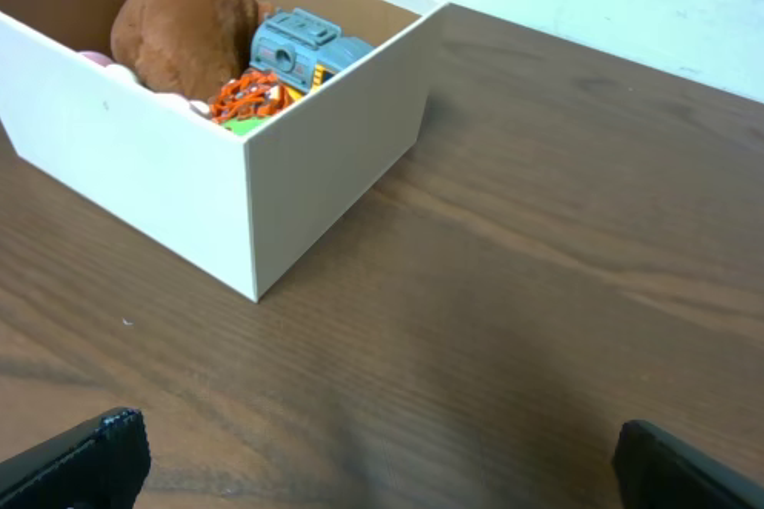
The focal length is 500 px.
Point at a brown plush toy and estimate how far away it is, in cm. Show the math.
Pixel: (182, 36)
Opposite edges: (112, 48), (249, 48)
Span in the image = 249 - 112 = 137 px
True span ≈ 8.2 cm
Distance from the camera = focal length × true span / span in the image = 500 × 8.2 / 137 = 29.9 cm
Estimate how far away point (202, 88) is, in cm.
30.2
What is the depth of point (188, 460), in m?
0.207
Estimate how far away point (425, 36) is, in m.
0.287
